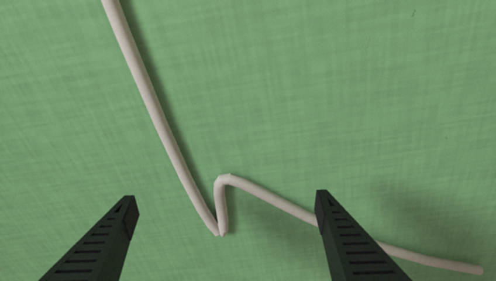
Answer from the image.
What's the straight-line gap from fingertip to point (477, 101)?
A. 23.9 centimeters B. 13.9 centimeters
B.
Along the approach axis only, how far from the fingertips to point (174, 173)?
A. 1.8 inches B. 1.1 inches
A.
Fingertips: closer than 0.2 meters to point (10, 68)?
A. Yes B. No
A.
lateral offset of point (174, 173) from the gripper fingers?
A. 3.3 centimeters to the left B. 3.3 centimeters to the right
A.
